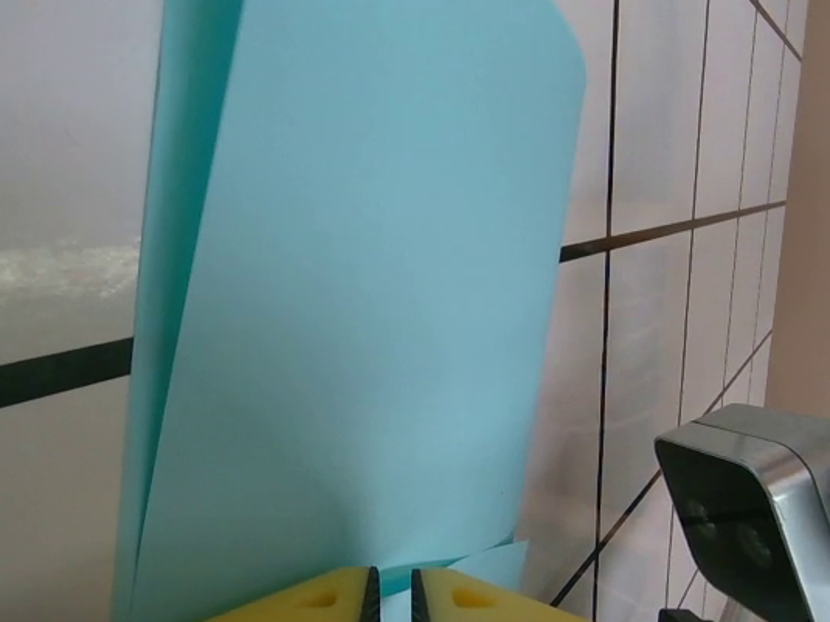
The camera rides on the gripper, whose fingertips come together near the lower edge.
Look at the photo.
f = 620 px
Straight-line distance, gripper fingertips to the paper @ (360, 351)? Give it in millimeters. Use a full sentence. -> From the end effector fingertips to the paper @ (360, 351) it is 38 mm.
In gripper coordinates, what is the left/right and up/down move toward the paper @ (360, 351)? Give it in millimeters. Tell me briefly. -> Go 6 mm to the left and 32 mm up.
